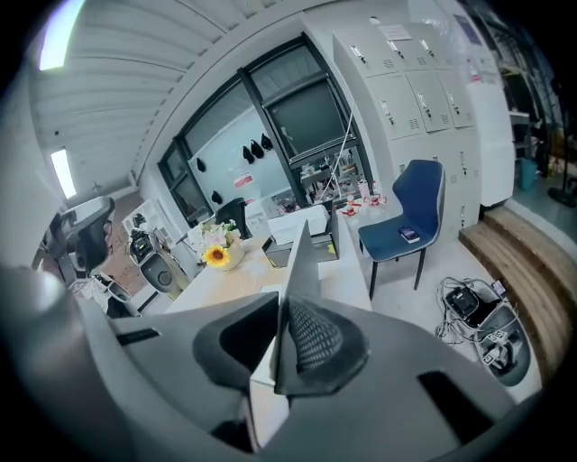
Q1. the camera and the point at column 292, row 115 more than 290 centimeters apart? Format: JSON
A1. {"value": false}

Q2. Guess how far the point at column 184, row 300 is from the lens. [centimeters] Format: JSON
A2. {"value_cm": 45.5}

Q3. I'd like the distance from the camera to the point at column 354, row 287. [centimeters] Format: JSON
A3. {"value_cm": 23.9}

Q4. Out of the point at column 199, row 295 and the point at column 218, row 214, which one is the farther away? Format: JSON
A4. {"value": "point at column 218, row 214"}

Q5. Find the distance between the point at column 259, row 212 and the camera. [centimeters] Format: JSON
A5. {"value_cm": 143.4}

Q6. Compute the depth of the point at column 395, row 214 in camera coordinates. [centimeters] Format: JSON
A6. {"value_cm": 96.8}

